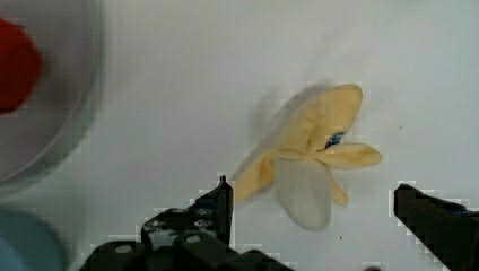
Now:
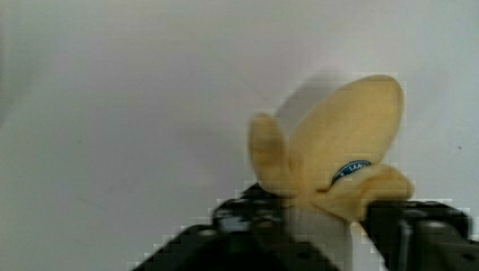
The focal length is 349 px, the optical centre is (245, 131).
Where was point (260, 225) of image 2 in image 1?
on the gripper
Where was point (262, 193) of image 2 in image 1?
on the gripper
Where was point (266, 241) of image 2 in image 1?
on the gripper
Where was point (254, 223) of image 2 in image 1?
on the gripper
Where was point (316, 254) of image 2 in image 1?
on the gripper
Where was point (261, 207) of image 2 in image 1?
on the gripper
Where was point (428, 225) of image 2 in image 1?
on the gripper
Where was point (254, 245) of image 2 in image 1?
on the gripper
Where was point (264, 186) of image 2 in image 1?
on the gripper
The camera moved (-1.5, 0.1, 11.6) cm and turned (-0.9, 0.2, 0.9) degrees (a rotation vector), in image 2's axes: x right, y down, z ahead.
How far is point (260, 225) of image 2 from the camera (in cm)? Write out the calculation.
Match in image 1: it moves with the camera, so can't triangulate
Estimated depth ≈ 11.1 cm
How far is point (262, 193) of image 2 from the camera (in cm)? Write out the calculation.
Match in image 1: it moves with the camera, so can't triangulate
Estimated depth ≈ 14.5 cm
